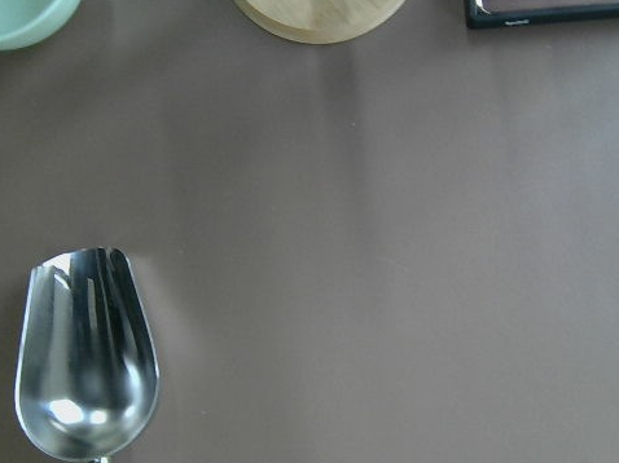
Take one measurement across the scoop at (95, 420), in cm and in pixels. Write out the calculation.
True size ~ 8.4 cm
Edge pixels: (17, 413), (145, 425)
Size in the image = sqrt((145 - 17)**2 + (425 - 413)**2) = 129 px
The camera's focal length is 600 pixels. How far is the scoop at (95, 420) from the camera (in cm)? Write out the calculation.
Distance from the camera = focal length * true size / size in the image = 600 * 8.4 / 129 = 39.1 cm
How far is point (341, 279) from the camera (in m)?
0.431
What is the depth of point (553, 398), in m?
0.427
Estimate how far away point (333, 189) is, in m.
0.431
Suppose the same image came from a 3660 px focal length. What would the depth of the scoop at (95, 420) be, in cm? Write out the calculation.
Distance from the camera = focal length * true size / size in the image = 3660 * 8.4 / 129 = 238.3 cm
